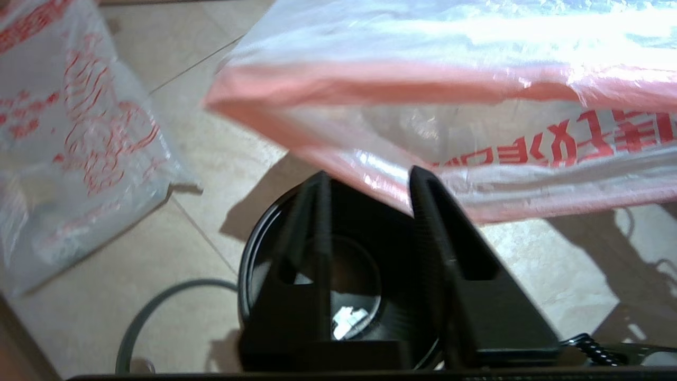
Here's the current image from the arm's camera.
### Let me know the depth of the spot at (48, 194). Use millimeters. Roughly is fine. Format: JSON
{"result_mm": 608}

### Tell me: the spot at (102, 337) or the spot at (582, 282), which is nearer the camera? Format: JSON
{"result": "spot at (102, 337)"}

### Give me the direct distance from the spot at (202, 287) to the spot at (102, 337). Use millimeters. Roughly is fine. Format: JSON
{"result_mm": 183}

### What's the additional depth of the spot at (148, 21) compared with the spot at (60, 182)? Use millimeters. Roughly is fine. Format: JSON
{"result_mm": 150}

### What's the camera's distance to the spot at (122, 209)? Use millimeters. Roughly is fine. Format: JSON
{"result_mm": 628}

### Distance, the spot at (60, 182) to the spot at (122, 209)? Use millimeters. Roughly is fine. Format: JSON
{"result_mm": 120}

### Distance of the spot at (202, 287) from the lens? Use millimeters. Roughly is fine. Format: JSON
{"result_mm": 645}

